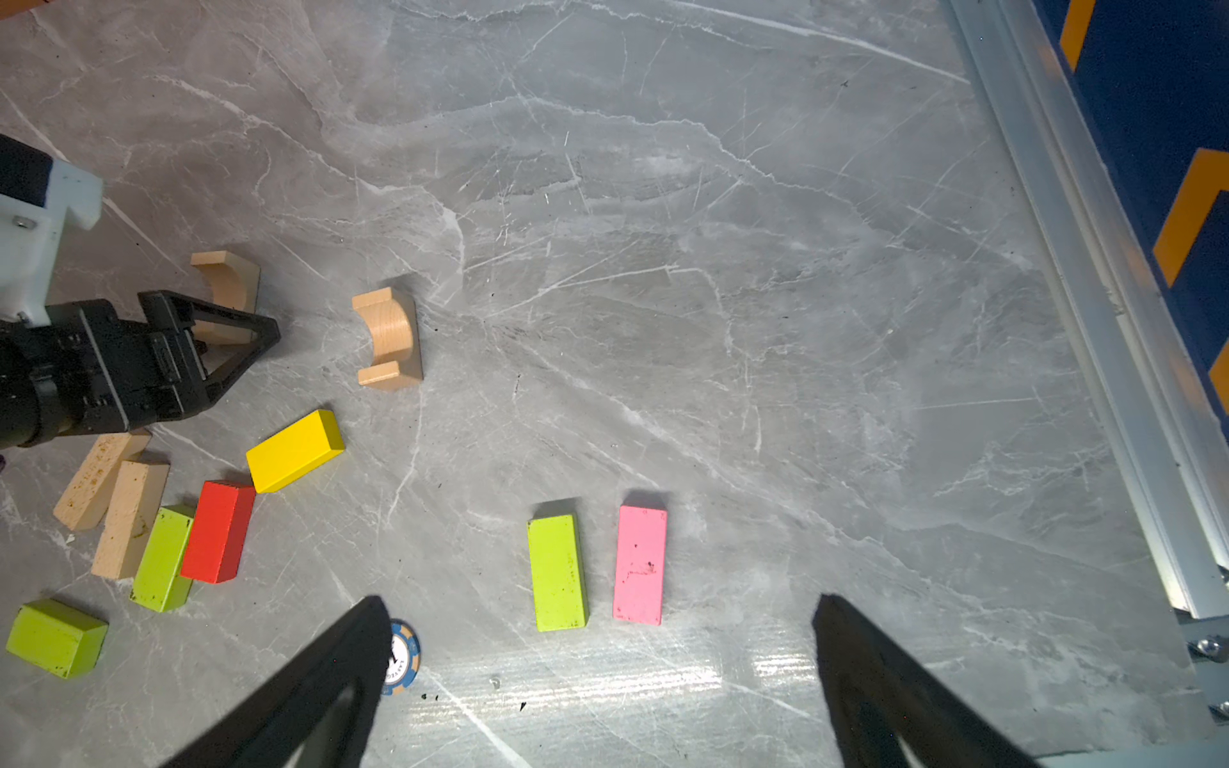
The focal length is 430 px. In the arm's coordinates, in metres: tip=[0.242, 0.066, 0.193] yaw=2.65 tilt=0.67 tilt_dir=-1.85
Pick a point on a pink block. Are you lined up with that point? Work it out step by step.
Pink block: at (641, 565)
Spot straight below the gripper: (642, 517)
Offset right in the picture ≈ -0.002 m
Offset up in the picture ≈ -0.025 m
Picture right, in the arm's axes = (cos(yaw), sin(yaw)) = (cos(2.65), sin(2.65)) = (-0.882, 0.472)
Picture up, in the arm's axes = (-sin(yaw), cos(yaw)) = (-0.472, -0.882)
Move = offset right × picture right + offset up × picture up = -0.002 × (-0.882, 0.472) + (-0.025) × (-0.472, -0.882) = (0.014, 0.021) m
Target = tip + move = (0.242, 0.066) + (0.014, 0.021) = (0.256, 0.087) m
Distance to move = √(0.014² + 0.021²) = 0.025 m
Lined up (within 0.02 m)? 0.025 ≥ 0.02, so no
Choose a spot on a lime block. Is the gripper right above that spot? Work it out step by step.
Lime block: at (559, 571)
Spot straight below the gripper: (642, 517)
Offset right in the picture ≈ -0.050 m
Offset up in the picture ≈ -0.029 m
Picture right, in the arm's axes = (cos(yaw), sin(yaw)) = (cos(2.65), sin(2.65)) = (-0.882, 0.472)
Picture up, in the arm's axes = (-sin(yaw), cos(yaw)) = (-0.472, -0.882)
Move = offset right × picture right + offset up × picture up = -0.050 × (-0.882, 0.472) + (-0.029) × (-0.472, -0.882) = (0.058, 0.002) m
Target = tip + move = (0.242, 0.066) + (0.058, 0.002) = (0.300, 0.068) m
Distance to move = √(0.058² + 0.002²) = 0.058 m
Lined up (within 0.02 m)? 0.058 ≥ 0.02, so no
